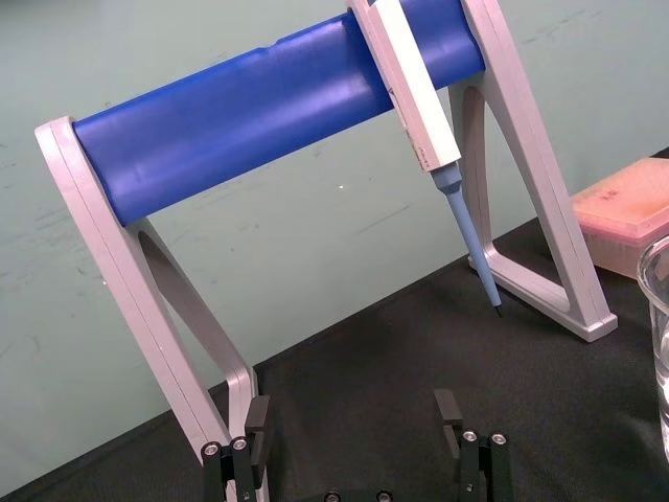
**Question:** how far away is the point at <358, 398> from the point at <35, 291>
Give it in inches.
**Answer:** 21.2

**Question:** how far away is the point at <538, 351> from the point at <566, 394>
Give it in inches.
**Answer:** 1.7

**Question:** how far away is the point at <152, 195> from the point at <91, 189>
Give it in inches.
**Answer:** 1.4

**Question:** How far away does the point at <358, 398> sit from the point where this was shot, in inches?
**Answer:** 12.8

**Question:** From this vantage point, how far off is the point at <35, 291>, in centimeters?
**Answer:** 60.2

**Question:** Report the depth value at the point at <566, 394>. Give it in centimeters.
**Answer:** 25.2

